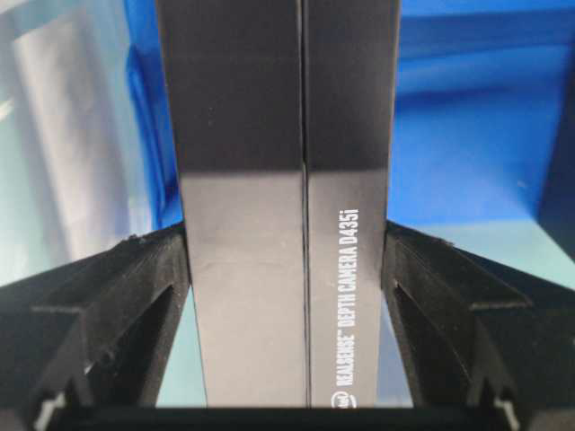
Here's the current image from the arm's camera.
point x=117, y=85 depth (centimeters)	22.2
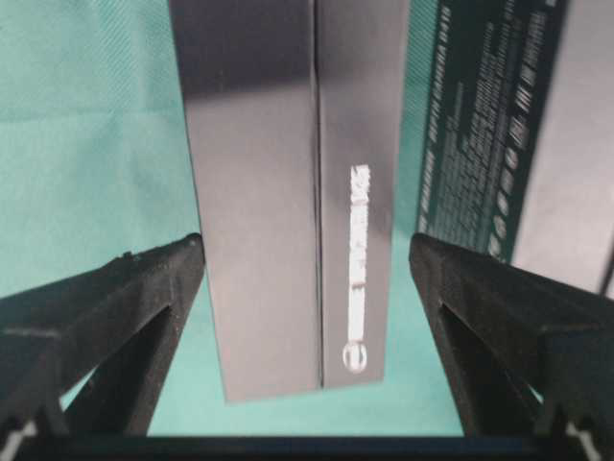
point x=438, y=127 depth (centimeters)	23.6
